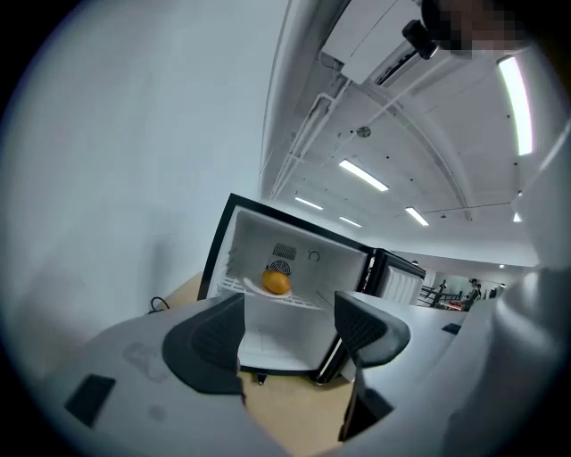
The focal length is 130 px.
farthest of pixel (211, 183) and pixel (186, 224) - pixel (211, 183)
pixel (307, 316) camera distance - 0.45 m
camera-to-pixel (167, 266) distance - 0.40 m
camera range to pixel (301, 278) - 0.50 m
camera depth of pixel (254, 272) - 0.47 m
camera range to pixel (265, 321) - 0.45 m
